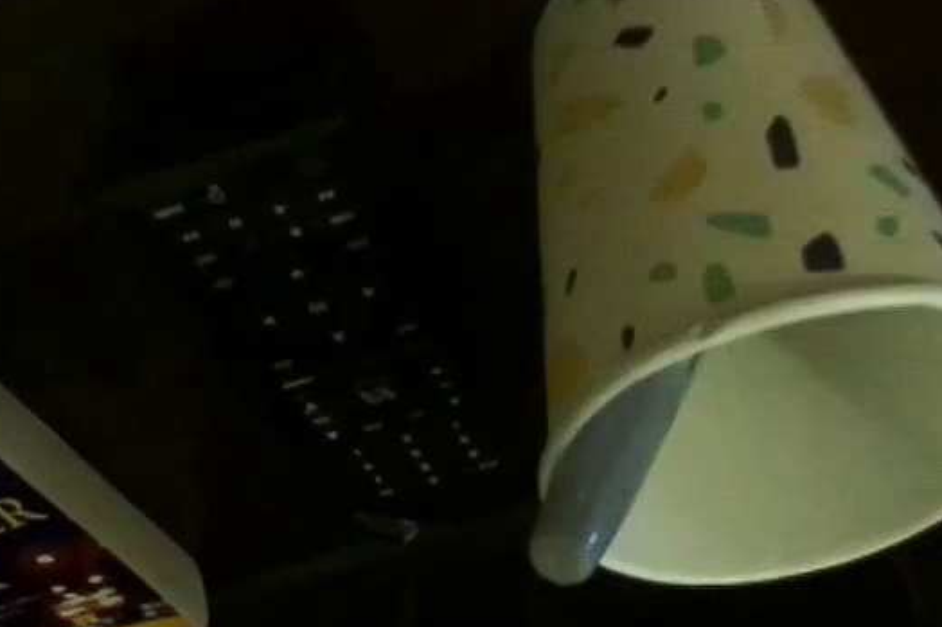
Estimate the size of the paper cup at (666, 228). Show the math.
Physical size: about 12.5 cm
Endpoints: (537, 35), (881, 549)
Size in pixels = sqrt((881 - 537)^2 + (549 - 35)^2) = 618 px
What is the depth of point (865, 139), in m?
0.227
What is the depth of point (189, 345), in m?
0.348
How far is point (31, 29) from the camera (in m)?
0.264
